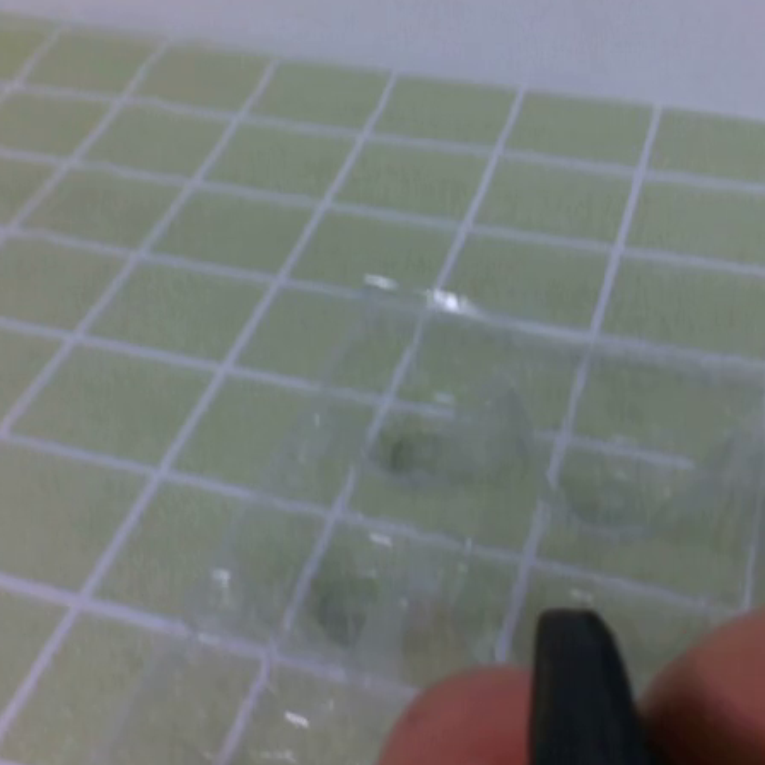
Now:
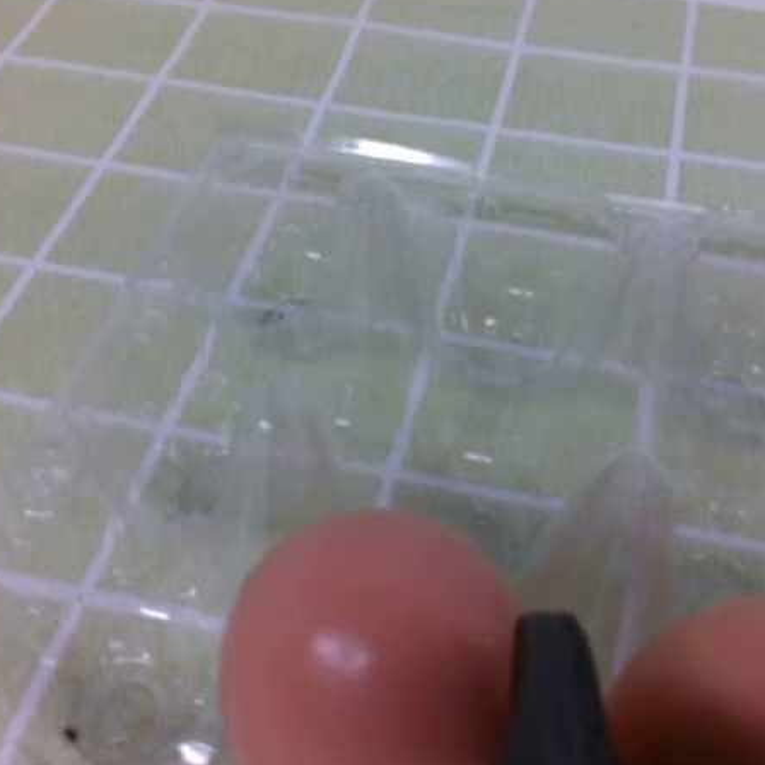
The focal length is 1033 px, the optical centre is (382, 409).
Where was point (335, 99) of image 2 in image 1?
[476, 221]
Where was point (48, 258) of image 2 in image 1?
[235, 363]
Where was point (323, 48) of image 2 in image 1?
[465, 173]
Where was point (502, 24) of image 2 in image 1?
[628, 151]
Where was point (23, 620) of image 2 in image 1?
[223, 675]
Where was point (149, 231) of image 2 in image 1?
[317, 340]
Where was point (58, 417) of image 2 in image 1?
[247, 503]
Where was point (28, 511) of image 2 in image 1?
[224, 582]
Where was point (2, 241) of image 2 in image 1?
[197, 348]
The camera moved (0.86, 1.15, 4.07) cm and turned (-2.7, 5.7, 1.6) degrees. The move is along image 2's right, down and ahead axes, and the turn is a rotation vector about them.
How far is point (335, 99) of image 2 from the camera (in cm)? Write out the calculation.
Match in image 1: (476, 221)
Lens distortion: small
Corrected for the turn = (476, 221) rotated by (2.7, -5.7, -1.6) degrees = (367, 170)
Parallax in y = 170 - 99 = 71 px
Pixels from centre = 170 - 409 = -239 px
Depth = (focal length · move down - pixels from centre · move ahead) / parallax = (1033 · 1.15 - (-239) · 4.07) / 71 = (1187.95 - (-972.73)) / 71 = 2160.68 / 71 = 30.4 cm
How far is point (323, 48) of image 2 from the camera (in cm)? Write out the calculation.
Match in image 1: (465, 173)
Lens distortion: small
Corrected for the turn = (465, 173) rotated by (2.7, -5.7, -1.6) degrees = (355, 121)
Parallax in y = 121 - 48 = 73 px
Pixels from centre = 121 - 409 = -288 px
Depth = (focal length · move down - pixels from centre · move ahead) / parallax = (1033 · 1.15 - (-288) · 4.07) / 73 = (1187.95 - (-1172.16)) / 73 = 2360.11 / 73 = 32.3 cm
